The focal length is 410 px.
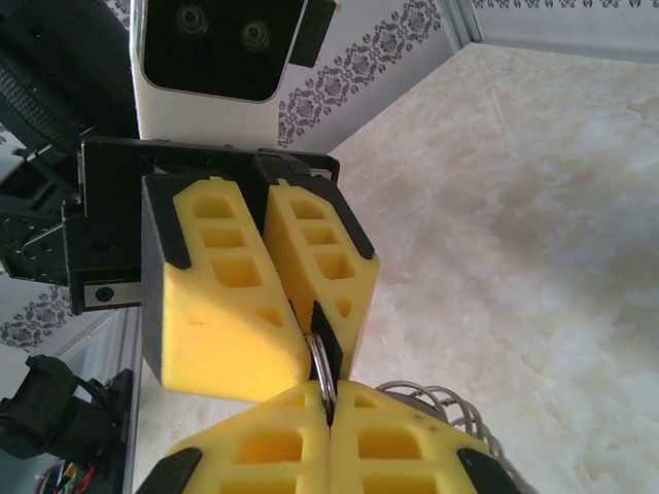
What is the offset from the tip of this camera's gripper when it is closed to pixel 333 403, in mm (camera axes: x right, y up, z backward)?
(0, 5, 14)

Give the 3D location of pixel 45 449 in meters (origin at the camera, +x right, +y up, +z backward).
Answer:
(-0.306, -0.213, -0.432)

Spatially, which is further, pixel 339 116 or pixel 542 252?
pixel 339 116

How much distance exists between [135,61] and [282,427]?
110 millimetres

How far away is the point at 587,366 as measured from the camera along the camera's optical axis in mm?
270

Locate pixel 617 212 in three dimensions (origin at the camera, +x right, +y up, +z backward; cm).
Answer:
(23.7, 3.2, -33.0)

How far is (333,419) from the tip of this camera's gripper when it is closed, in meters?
0.02

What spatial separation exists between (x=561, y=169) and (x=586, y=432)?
0.820 feet

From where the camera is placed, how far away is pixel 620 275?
29.6 cm

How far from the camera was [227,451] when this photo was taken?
0.06m

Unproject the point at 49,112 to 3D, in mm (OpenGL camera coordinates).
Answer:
(-119, 59, -170)

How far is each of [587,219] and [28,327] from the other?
86.2cm

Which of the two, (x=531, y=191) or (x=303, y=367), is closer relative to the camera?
(x=303, y=367)

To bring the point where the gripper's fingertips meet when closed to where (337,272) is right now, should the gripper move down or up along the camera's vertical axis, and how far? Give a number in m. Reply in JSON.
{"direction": "up", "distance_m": 0.029}

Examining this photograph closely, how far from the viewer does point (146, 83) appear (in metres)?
0.12

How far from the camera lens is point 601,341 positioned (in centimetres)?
27.5

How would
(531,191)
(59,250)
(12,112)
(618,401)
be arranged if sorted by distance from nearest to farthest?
(12,112)
(59,250)
(618,401)
(531,191)

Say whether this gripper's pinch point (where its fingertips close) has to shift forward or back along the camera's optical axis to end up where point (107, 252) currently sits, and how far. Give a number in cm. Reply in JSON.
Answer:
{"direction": "forward", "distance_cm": 4.1}

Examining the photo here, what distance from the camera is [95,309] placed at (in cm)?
14.6

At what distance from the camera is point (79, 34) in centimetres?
16.4

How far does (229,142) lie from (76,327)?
759mm

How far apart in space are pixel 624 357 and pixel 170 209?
0.29 m

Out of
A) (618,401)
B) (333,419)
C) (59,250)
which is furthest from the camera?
(618,401)

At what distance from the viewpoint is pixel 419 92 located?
0.66 meters

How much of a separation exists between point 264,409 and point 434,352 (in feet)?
0.94

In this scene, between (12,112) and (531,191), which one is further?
(531,191)

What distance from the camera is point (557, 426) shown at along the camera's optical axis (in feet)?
0.84
